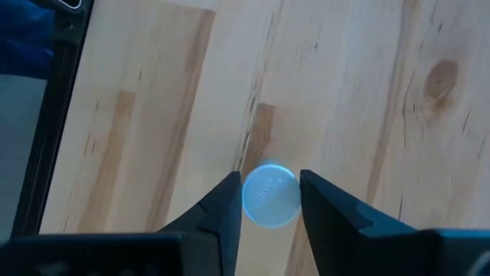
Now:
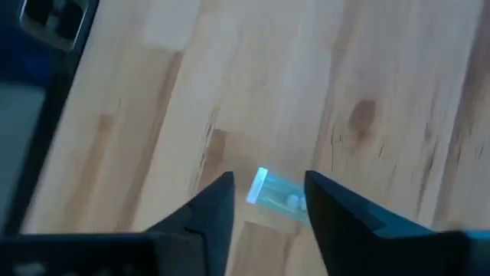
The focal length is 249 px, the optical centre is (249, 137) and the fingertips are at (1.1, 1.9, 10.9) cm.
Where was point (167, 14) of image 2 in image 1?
out of view
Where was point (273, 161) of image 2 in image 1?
[332, 138]
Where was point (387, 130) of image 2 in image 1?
[472, 98]
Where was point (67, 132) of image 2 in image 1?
[80, 114]
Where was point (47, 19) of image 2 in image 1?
out of view
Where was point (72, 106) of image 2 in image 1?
[82, 78]
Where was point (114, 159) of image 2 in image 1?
[138, 144]
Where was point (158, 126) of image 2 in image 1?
[189, 102]
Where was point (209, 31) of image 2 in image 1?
out of view
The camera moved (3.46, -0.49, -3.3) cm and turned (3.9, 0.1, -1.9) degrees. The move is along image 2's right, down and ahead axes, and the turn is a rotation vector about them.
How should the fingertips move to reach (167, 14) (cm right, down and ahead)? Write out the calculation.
Same point in image 1: out of view, so can't triangulate
Estimated depth: about 21.6 cm
Right of the camera: about -7.2 cm
Down from the camera: about -10.8 cm
Offset = (right, down, depth) - fingertips = (-7.2, -10.8, 21.6) - (1.1, 1.9, 10.9) = (-8.3, -12.7, 10.7) cm
If I closed now, would that point be between the fingertips? no
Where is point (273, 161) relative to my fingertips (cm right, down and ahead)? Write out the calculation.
Same point in image 1: (332, 138)
Lens distortion: small
Corrected for the turn = (332, 138) rotated by (-3.9, -0.1, 1.9) degrees = (331, 158)
Shift in x = 331 - 273 = 58 px
Pixels from centre = 331 - 249 = 82 px
Depth = (focal length * move right - pixels from centre * move ahead) / shift = (249 * 3.46 - 82 * (-3.3)) / 58 = (861.54 - (-270.6)) / 58 = 1132.14 / 58 = 19.5 cm
Right of the camera = (x - centre x) * depth / focal length = (273 - 249) * 19.5 / 249 = 1.9 cm
Down from the camera = (y - centre y) * depth / focal length = (161 - 137) * 19.5 / 249 = 1.9 cm
Offset = (right, down, depth) - fingertips = (1.9, 1.9, 19.5) - (1.1, 1.9, 10.9) = (0.8, 0.0, 8.6) cm
If I closed now, would that point be between the fingertips? no
